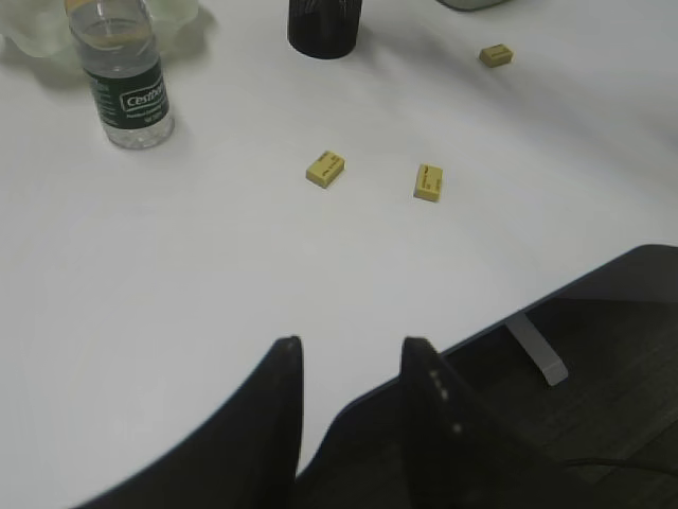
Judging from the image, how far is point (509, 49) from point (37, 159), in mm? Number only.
496

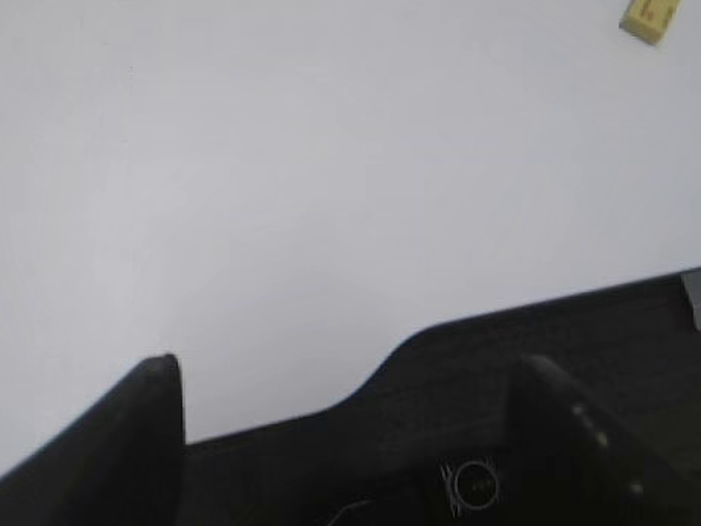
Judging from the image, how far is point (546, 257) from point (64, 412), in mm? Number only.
218

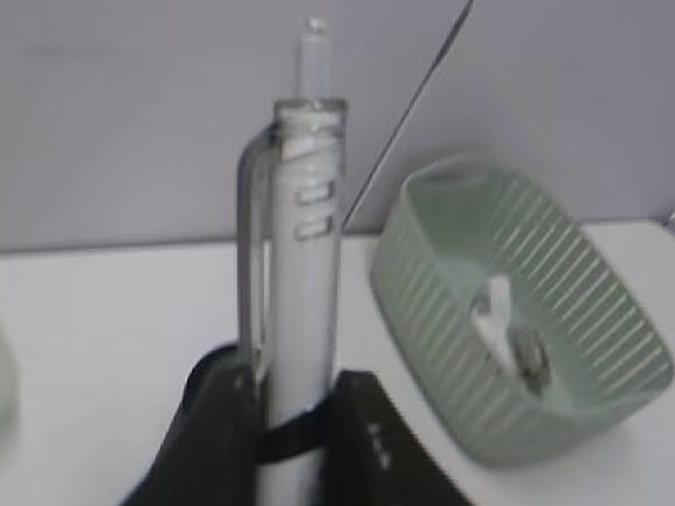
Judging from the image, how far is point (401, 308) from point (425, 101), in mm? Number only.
151

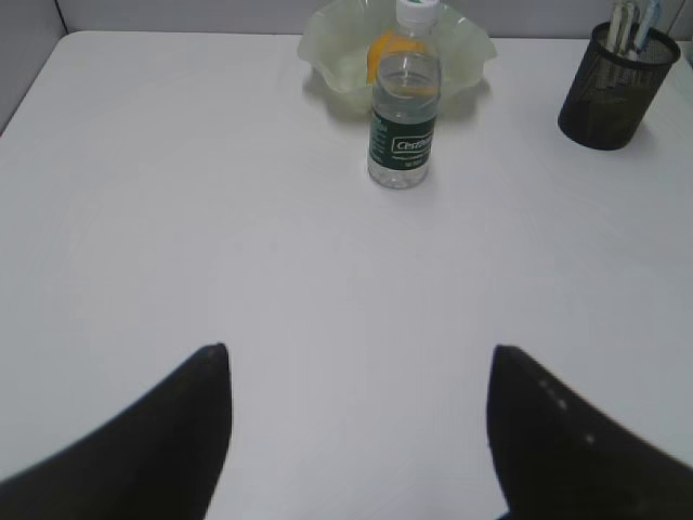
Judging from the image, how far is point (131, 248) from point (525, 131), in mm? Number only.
411

